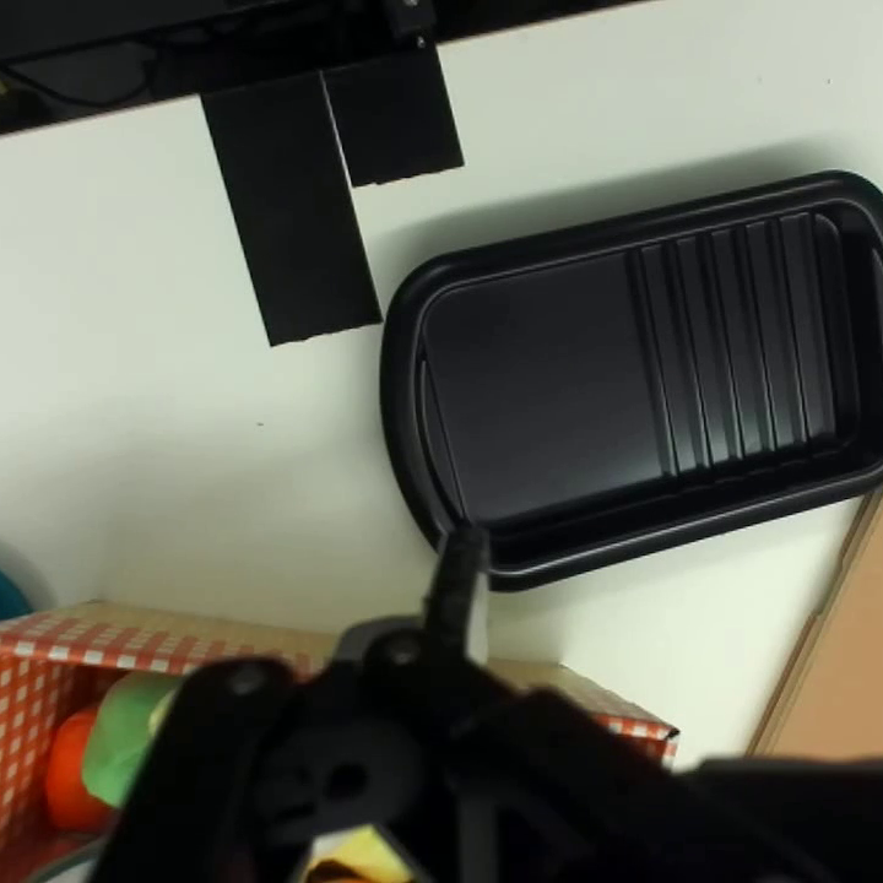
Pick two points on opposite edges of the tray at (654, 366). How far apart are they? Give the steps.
Physical size ~ 15.1 cm
Edges: (621, 218), (693, 539)
Apparent size = sqrt((693 - 621)**2 + (539 - 218)**2) = 329 px
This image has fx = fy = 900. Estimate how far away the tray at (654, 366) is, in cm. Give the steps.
Distance = focal length * physical size / apparent size = 900 * 15.1 / 329 = 41.3 cm
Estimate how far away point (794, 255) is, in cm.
42.9
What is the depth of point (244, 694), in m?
0.10
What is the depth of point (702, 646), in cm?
46.6
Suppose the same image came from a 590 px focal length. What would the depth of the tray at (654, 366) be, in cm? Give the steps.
Distance = focal length * physical size / apparent size = 590 * 15.1 / 329 = 27.1 cm
